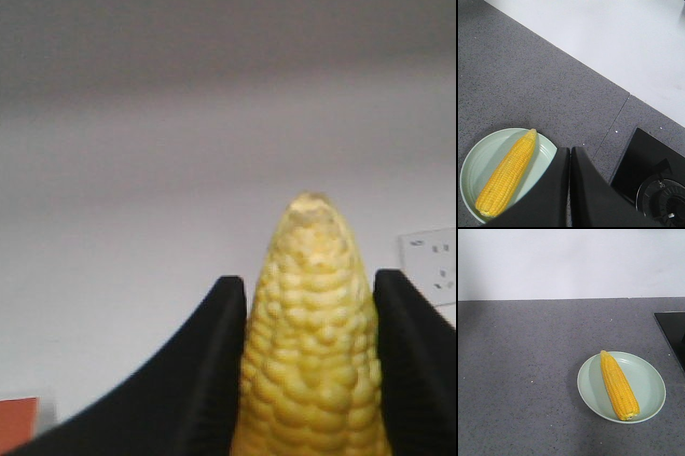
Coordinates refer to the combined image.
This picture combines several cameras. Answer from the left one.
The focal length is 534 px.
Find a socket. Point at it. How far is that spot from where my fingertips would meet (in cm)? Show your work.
Where the fingertips would meet: pixel (310, 303), depth ≈ 12.0 cm
Socket: pixel (439, 263), depth ≈ 61.2 cm
Forward = object depth − fingertip depth = 61.2 − 12.0 = 49.2 cm
Right of the fingertips ≈ 14.8 cm
Down from the fingertips ≈ 7.7 cm
Straight-line distance = √(forward² + right² + down²) = √(49.2² + 14.8² + 7.7²) = 52.0 cm
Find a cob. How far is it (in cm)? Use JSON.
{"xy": [310, 348], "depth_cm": 9.0}
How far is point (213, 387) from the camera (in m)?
0.077
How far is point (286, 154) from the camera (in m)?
0.608
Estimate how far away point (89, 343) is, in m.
0.600
